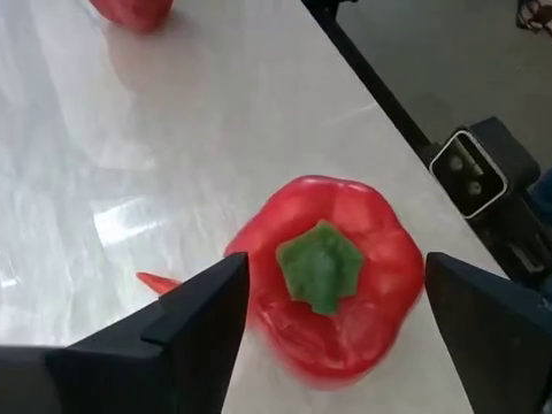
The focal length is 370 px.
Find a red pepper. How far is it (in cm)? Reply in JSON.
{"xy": [327, 217], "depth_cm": 13.5}
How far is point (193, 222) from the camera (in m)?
0.215
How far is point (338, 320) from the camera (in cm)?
12.6
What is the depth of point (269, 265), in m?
0.131
